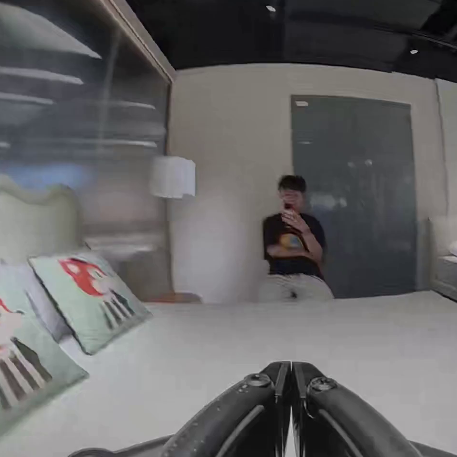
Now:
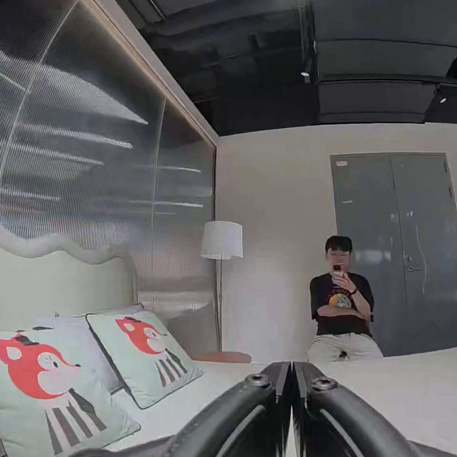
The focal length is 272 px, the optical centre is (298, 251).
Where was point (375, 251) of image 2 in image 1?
[330, 196]
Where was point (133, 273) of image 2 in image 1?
[78, 212]
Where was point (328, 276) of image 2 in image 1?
[280, 216]
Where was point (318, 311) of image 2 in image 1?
[269, 251]
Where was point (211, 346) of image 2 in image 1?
[160, 286]
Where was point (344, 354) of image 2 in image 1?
[294, 295]
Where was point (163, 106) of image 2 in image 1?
[118, 39]
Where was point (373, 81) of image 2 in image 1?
[344, 23]
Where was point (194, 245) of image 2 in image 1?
[143, 181]
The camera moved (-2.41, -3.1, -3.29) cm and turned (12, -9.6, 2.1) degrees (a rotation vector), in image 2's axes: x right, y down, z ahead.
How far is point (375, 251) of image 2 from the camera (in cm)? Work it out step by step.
In image 1: (330, 196)
Lens distortion: small
Without the rotation = (330, 196) rotated by (-12, 9.6, -2.1) degrees = (376, 251)
Parallax in x = 376 - 375 = 1 px, too small to triangulate
Estimated depth: about 286.0 cm
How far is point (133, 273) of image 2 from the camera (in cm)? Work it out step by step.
In image 1: (78, 212)
Lens distortion: too large to triangulate
Estimated depth: about 143.7 cm
